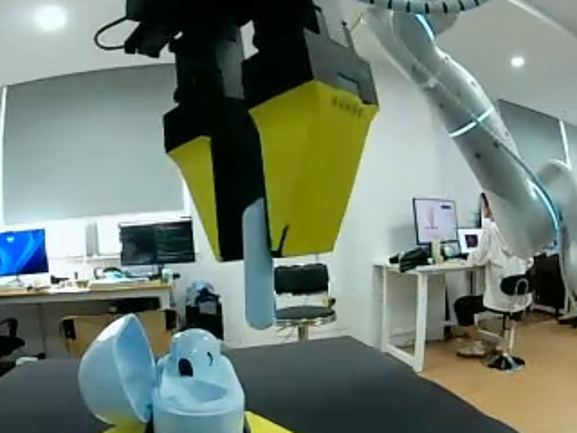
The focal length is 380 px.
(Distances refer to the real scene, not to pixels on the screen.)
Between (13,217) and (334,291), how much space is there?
8.500ft

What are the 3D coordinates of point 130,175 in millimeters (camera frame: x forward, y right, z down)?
(2684, -1169, -330)

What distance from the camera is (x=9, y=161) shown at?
2445 millimetres

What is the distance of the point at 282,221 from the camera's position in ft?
0.271

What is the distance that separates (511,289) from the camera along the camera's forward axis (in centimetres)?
213.8

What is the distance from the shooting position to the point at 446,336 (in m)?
2.934

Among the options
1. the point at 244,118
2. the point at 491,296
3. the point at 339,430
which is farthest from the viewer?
the point at 491,296

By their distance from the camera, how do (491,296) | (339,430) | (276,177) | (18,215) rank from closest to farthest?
(276,177)
(339,430)
(491,296)
(18,215)

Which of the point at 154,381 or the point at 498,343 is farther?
the point at 498,343

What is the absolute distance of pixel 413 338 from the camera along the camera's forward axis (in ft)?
9.112

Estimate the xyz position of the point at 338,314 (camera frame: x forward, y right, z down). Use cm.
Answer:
(283.3, 39.6, 73.2)

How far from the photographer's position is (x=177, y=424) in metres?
0.081

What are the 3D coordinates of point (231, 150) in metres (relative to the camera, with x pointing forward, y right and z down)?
(0.107, -0.016, -0.019)

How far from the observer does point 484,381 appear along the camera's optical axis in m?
1.915

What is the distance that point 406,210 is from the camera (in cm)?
303.9

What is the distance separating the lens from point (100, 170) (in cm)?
262.8

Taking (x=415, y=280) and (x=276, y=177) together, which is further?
(x=415, y=280)

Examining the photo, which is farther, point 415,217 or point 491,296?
point 415,217

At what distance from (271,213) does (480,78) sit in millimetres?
3995

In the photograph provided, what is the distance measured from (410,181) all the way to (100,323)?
8.547 ft

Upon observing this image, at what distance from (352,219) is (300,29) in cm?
289.5

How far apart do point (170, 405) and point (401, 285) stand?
2890 millimetres

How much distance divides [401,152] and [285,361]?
2.774 m
